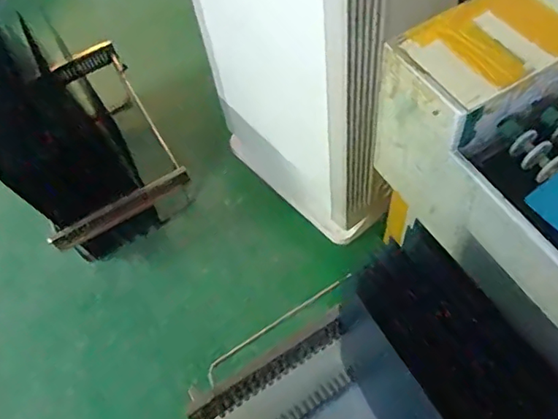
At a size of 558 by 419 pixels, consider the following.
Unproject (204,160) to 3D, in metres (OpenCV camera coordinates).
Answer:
(-0.281, -0.186, 2.041)

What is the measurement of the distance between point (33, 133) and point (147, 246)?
0.557m

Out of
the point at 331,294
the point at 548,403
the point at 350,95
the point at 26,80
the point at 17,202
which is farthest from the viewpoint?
the point at 17,202

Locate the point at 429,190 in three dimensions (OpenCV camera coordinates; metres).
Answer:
(0.211, -0.027, 0.755)

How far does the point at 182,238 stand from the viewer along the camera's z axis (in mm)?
1837

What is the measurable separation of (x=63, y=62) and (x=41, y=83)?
0.352 ft

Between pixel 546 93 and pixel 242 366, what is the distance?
573mm

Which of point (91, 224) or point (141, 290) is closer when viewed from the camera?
point (91, 224)

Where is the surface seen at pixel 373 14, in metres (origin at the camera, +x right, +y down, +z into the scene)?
(0.180, -0.369, 1.005)

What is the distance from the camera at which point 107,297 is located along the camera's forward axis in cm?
181.4

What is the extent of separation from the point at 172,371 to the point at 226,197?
2.011ft

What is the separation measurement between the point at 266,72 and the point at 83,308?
96.5cm

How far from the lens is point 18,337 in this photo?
1.789 meters

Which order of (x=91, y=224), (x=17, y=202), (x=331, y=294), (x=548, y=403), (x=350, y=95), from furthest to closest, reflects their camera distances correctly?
(x=17, y=202) > (x=91, y=224) > (x=350, y=95) > (x=331, y=294) > (x=548, y=403)

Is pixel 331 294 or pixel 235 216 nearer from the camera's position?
pixel 331 294

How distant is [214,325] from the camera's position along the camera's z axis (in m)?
1.725

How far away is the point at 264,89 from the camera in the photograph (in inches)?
68.19

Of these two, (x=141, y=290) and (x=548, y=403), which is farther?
(x=141, y=290)

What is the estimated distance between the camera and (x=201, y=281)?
179.1cm

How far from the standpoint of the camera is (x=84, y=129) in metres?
1.977

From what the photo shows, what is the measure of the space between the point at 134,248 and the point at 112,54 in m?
0.746

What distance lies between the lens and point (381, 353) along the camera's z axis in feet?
3.391

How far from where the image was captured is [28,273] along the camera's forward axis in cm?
190.7
